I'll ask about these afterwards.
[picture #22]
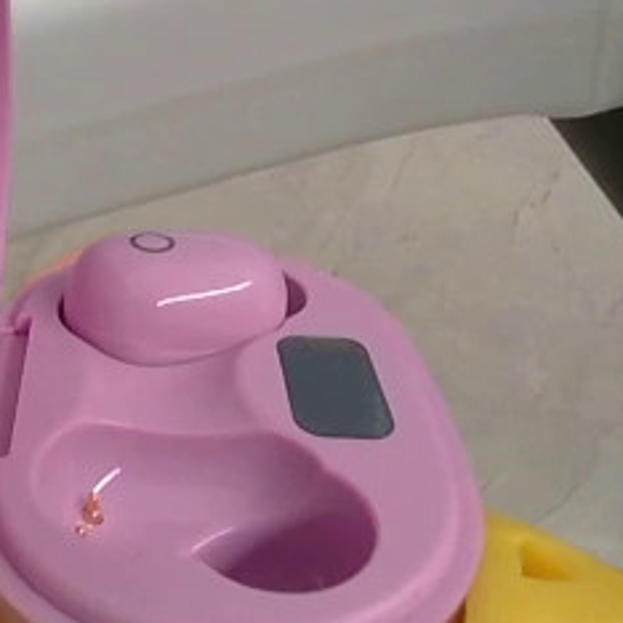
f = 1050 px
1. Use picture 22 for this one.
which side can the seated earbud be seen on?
Left.
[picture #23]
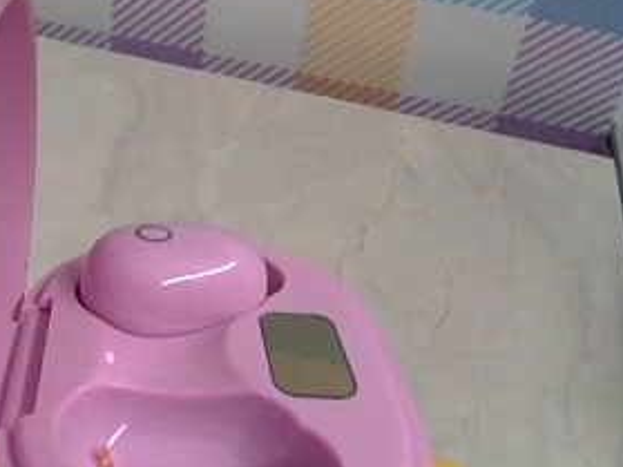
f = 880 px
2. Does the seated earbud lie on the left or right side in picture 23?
Left.
